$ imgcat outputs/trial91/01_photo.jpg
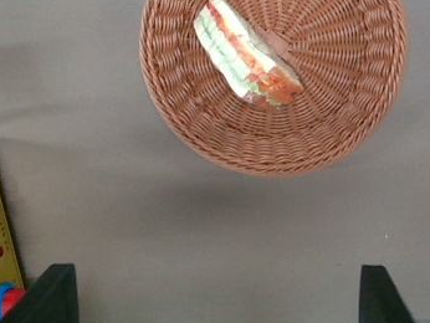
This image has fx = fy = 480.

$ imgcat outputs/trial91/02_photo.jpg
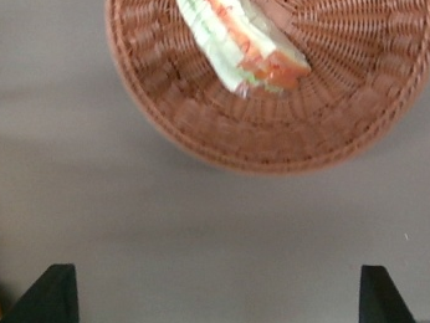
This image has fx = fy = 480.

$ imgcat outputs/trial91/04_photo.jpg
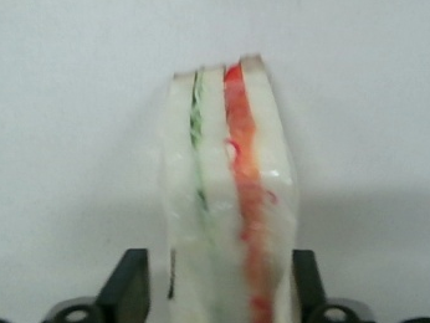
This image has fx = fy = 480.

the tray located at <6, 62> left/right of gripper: left
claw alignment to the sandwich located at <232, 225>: right by 0.3 centimeters; up by 1.6 centimeters
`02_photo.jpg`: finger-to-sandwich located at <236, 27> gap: 24.2 centimeters
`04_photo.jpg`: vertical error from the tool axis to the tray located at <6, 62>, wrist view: up by 6.7 centimeters
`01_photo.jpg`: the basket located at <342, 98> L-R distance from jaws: right by 11.6 centimeters
